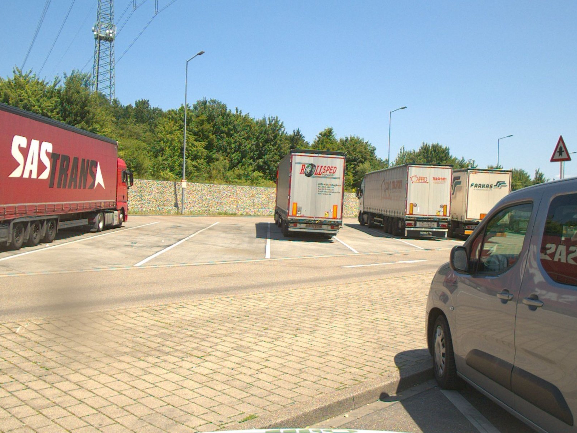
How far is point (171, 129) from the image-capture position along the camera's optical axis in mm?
52091

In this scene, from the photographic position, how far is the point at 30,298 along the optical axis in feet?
31.0

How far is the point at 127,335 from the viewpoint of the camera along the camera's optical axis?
640 cm

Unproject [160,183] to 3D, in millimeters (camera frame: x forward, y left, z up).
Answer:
(47241, 10430, 2553)

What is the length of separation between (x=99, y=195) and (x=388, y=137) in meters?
48.9

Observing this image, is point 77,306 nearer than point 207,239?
Yes

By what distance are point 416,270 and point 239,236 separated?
1392 cm

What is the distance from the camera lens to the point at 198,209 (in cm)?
4961

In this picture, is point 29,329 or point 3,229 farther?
point 3,229

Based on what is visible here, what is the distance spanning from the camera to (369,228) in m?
41.2

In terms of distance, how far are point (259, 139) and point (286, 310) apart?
170 ft

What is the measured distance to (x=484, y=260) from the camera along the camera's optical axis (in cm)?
471

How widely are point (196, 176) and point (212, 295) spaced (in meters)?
42.9

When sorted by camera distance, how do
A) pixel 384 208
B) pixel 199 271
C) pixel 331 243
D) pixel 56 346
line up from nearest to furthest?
pixel 56 346
pixel 199 271
pixel 331 243
pixel 384 208

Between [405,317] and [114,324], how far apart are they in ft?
12.6

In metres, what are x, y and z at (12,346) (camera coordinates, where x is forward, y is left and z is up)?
(5.68, 2.70, -1.21)

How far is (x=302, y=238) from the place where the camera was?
28.6 meters

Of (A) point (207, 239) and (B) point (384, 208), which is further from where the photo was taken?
(B) point (384, 208)

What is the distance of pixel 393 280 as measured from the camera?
11.8 m

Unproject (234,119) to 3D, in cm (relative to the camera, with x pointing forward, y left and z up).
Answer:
(5758, 534, 917)

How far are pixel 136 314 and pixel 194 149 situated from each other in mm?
46606

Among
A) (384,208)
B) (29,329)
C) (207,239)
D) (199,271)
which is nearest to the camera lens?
(29,329)

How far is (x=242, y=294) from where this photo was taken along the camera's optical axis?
9.26 meters
